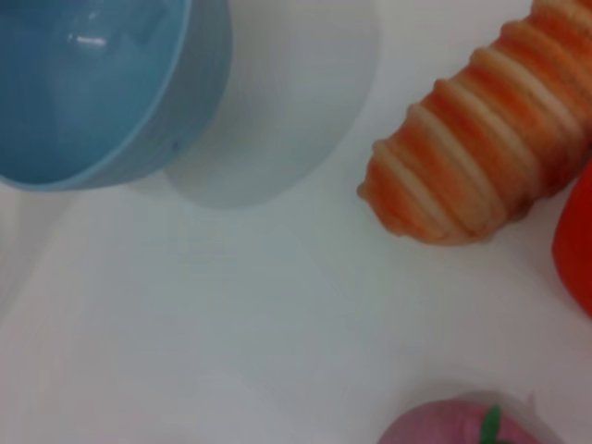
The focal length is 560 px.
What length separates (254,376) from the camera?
0.914 ft

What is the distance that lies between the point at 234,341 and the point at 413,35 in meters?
0.189

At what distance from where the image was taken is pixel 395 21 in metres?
0.313

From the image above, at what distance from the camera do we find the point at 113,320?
0.336m

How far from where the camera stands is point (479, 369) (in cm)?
23.2

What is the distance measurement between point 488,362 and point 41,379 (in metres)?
0.266

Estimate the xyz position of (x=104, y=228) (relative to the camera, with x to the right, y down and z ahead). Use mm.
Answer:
(-130, 4, 368)

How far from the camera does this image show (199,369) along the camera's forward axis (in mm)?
295

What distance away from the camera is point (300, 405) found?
262 mm

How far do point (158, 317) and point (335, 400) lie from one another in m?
0.119

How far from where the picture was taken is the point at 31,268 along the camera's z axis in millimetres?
389

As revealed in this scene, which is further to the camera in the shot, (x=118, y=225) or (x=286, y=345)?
(x=118, y=225)

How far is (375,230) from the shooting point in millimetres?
275

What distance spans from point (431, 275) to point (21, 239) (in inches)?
11.90

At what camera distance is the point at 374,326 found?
0.849ft

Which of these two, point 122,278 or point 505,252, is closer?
point 505,252

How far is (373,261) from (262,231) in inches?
2.66

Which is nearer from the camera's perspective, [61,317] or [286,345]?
[286,345]

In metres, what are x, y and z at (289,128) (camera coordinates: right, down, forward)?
(-0.008, -0.055, 0.322)

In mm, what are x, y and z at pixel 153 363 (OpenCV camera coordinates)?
(-82, 78, 311)

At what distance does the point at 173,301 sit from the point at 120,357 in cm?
4.5
